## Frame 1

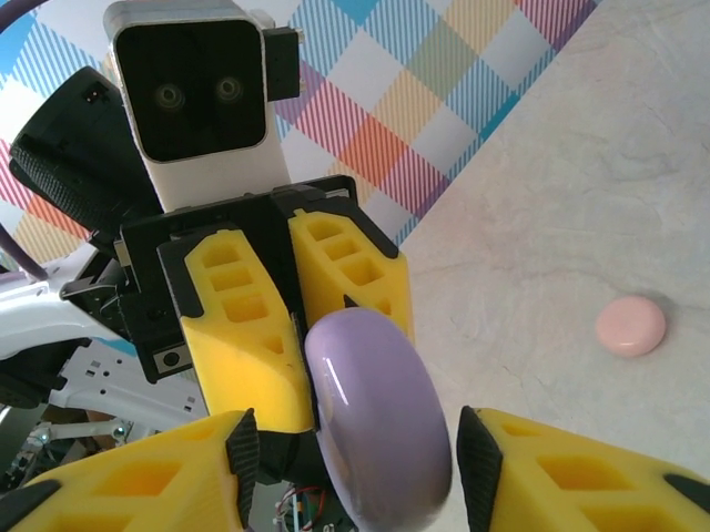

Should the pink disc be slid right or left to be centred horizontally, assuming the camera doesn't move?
Left.

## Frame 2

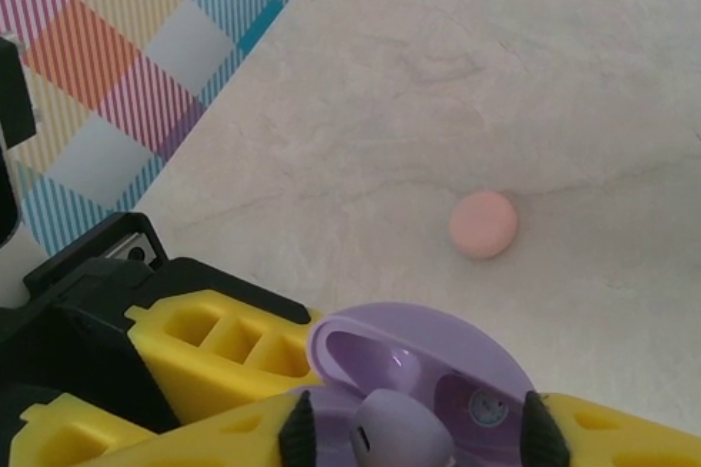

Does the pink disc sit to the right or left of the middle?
Right.

